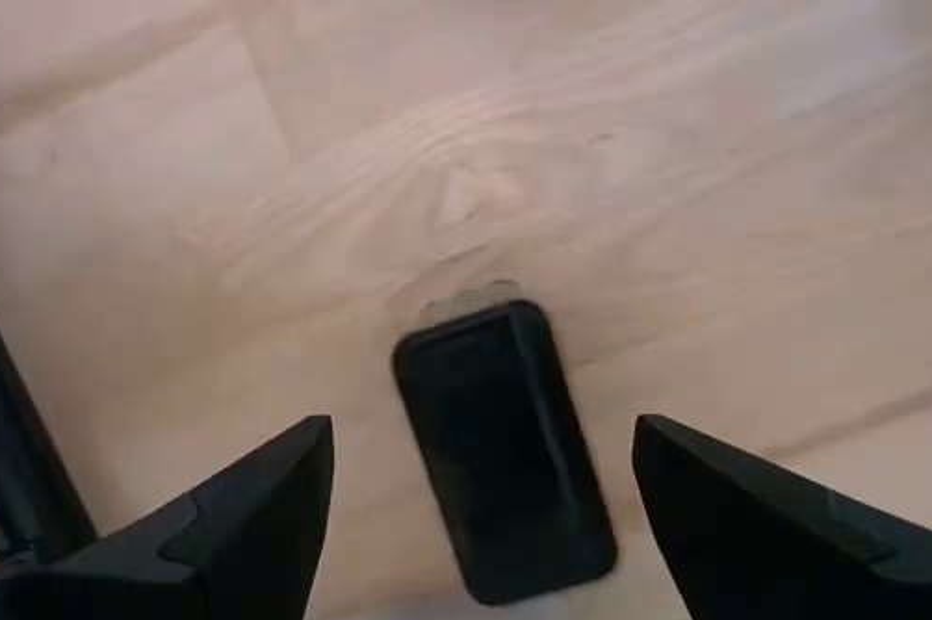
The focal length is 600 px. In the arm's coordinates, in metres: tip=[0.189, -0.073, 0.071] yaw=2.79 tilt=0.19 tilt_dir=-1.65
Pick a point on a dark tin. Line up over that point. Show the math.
Dark tin: at (498, 452)
Where the gripper would land: (479, 438)
Gap right in the picture ≈ 0.004 m
Gap up in the picture ≈ -0.003 m
Picture right, in the arm's axes = (cos(yaw), sin(yaw)) = (cos(2.79), sin(2.79)) = (-0.939, 0.344)
Picture up, in the arm's axes = (-sin(yaw), cos(yaw)) = (-0.344, -0.939)
Move = gap right · picture right + gap up · picture up = 0.004 · (-0.939, 0.344) + (-0.003) · (-0.344, -0.939) = (-0.003, 0.004) m
New position = tip + move = (0.189, -0.073) + (-0.003, 0.004) = (0.186, -0.069) m
Distance to move = √((-0.003)² + 0.004²) = 0.005 m
Lined up to begin with (within 0.02 m)? 0.005 < 0.02, so yes
